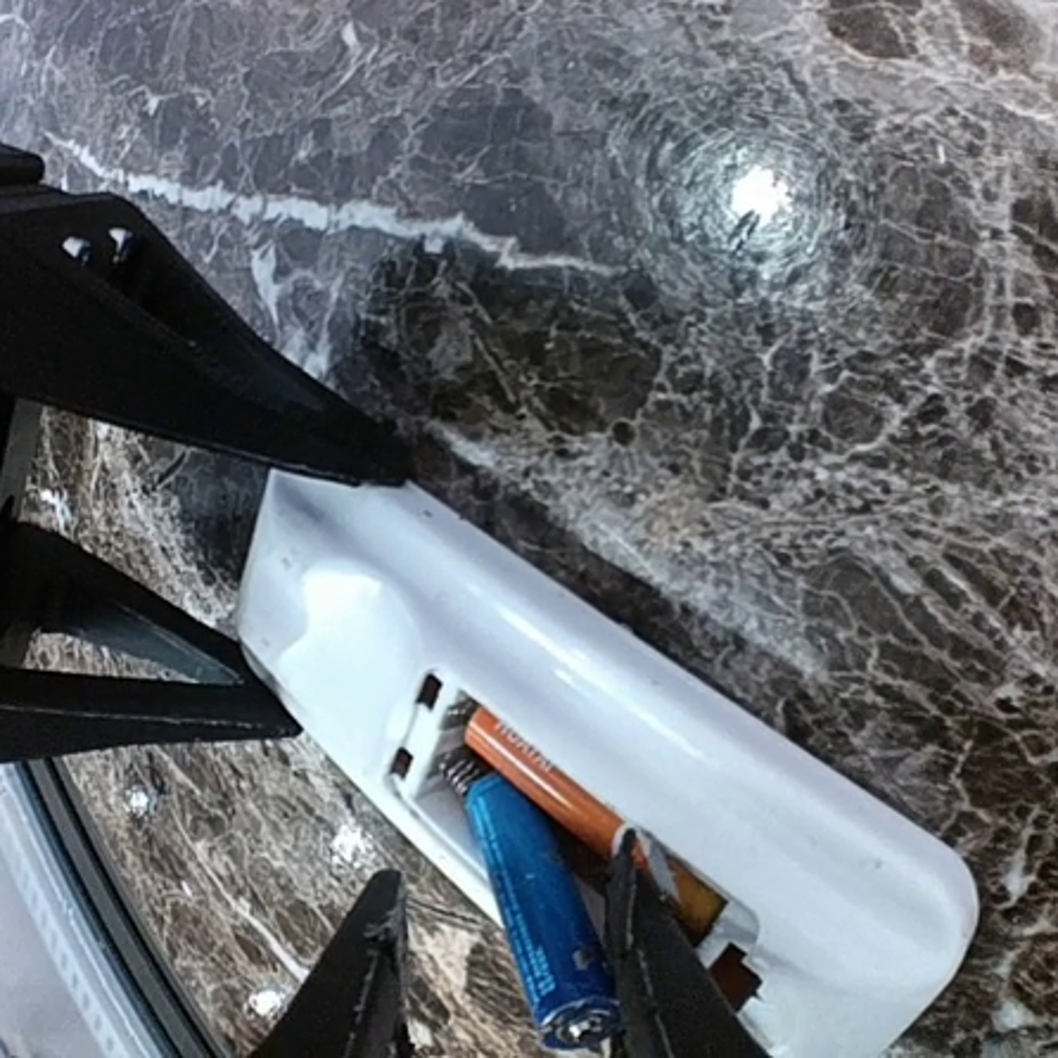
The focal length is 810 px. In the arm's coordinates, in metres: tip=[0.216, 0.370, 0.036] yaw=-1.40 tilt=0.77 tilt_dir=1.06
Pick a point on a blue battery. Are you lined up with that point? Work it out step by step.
Blue battery: pixel (556, 945)
Where the gripper would land if lowered vertically: (507, 902)
Offset right in the image ≈ 0.011 m
Offset up in the image ≈ 0.000 m
Image right, in the arm's axes = (cos(yaw), sin(yaw)) = (cos(-1.40), sin(-1.40)) = (0.170, -0.985)
Image up, in the arm's axes = (-sin(yaw), cos(yaw)) = (0.985, 0.170)
Move = offset right * image right + offset up * image up = 0.011 * (0.170, -0.985) + 0.000 * (0.985, 0.170) = (0.002, -0.011) m
Target = tip + move = (0.216, 0.370) + (0.002, -0.011) = (0.218, 0.359) m
Length of the move = sqrt(0.002^2 + (-0.011)^2) = 0.011 m
Lined up (within 0.02 m)? 0.011 < 0.02, so yes
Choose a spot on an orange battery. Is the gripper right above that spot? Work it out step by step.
Orange battery: pixel (492, 738)
Where the gripper would land if lowered vertically: (507, 902)
Offset right in the image ≈ -0.009 m
Offset up in the image ≈ 0.019 m
Image right, in the arm's axes = (cos(yaw), sin(yaw)) = (cos(-1.40), sin(-1.40)) = (0.170, -0.985)
Image up, in the arm's axes = (-sin(yaw), cos(yaw)) = (0.985, 0.170)
Move = offset right * image right + offset up * image up = -0.009 * (0.170, -0.985) + 0.019 * (0.985, 0.170) = (0.017, 0.012) m
Target = tip + move = (0.216, 0.370) + (0.017, 0.012) = (0.233, 0.382) m
Length of the move = sqrt(0.017^2 + 0.012^2) = 0.021 m
Lined up (within 0.02 m)? 0.021 >= 0.02, so no
